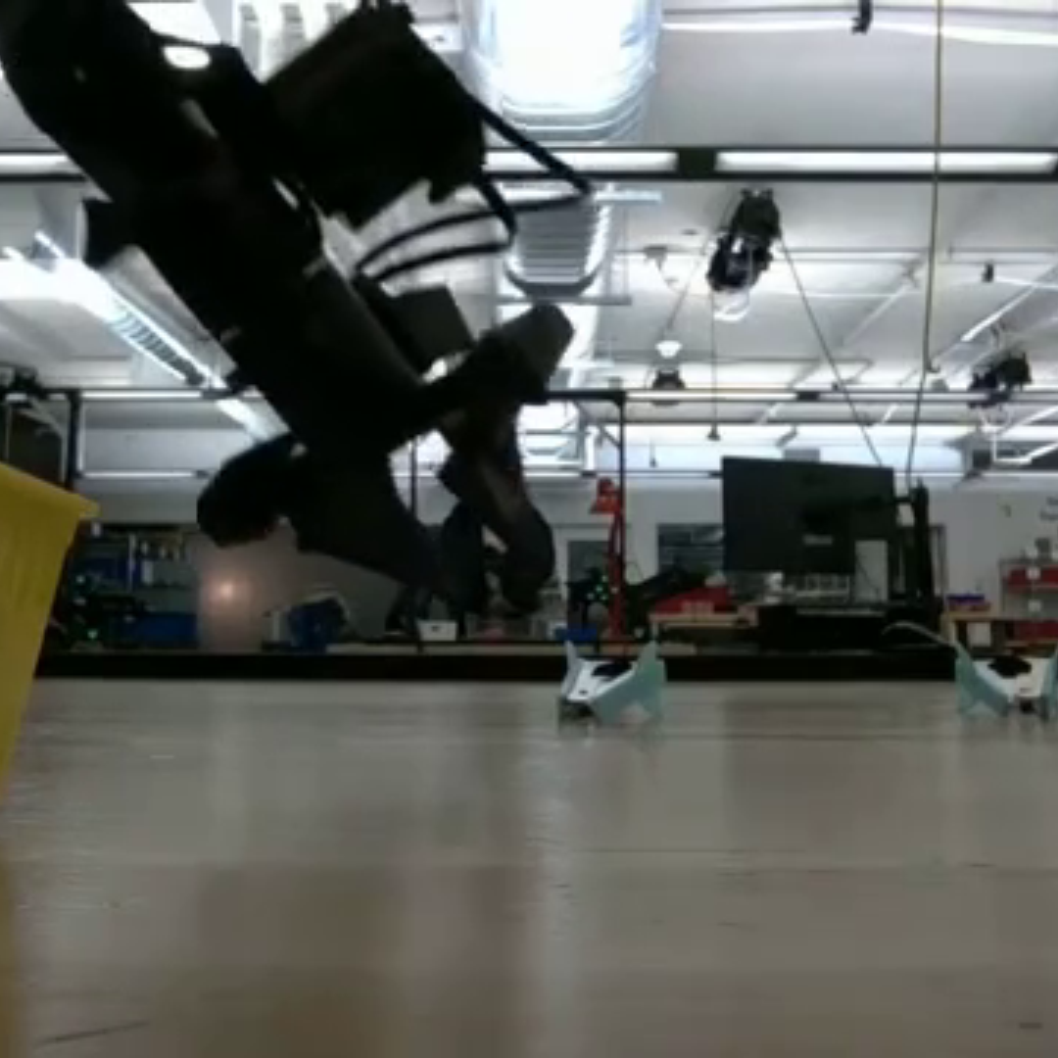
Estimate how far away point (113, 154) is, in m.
0.380
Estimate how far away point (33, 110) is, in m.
0.352
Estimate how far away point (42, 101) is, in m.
0.348
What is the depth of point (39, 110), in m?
0.351
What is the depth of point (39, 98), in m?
0.349
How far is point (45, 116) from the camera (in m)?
0.353
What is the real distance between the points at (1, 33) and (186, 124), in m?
0.070
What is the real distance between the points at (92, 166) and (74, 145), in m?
0.017
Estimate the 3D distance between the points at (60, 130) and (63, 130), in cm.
0.1
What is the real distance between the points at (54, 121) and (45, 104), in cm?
0.8
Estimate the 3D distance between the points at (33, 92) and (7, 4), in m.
0.037
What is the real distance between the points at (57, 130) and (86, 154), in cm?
1.7
